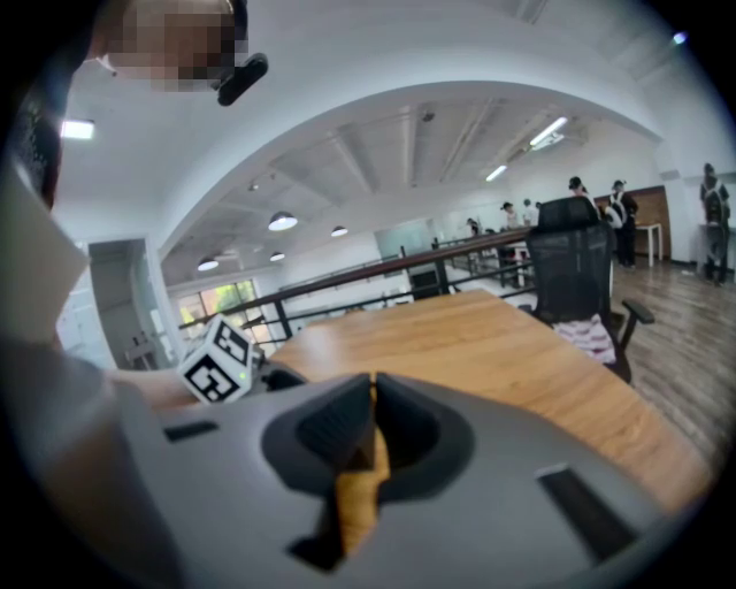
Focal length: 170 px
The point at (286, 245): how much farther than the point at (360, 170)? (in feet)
approximately 7.2 feet
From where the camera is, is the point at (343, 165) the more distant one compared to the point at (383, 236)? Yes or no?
no
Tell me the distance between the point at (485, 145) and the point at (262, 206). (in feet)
approximately 21.2 feet
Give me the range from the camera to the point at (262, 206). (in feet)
approximately 14.2 feet
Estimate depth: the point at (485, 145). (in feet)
approximately 10.7 feet
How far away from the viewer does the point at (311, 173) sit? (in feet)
approximately 12.6 feet
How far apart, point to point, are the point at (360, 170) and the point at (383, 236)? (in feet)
approximately 8.3 feet
